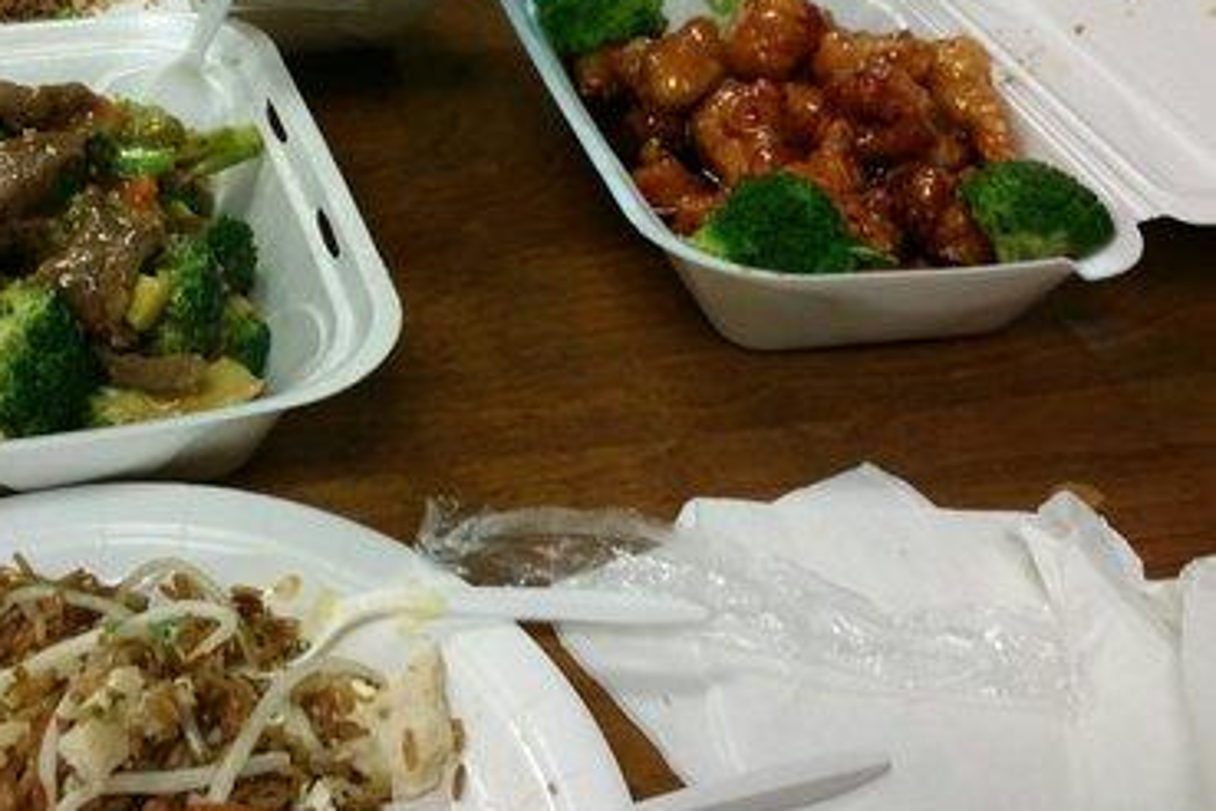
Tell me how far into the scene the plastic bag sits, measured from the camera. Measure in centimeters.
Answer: 61.8 centimetres
